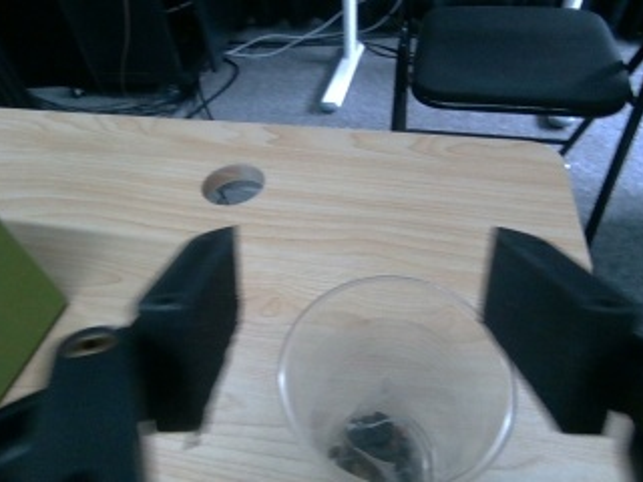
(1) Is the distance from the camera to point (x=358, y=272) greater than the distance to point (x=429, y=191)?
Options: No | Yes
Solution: No
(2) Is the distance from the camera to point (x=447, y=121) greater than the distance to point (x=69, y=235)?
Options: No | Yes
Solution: Yes
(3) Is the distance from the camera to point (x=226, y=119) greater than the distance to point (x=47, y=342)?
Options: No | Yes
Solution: Yes
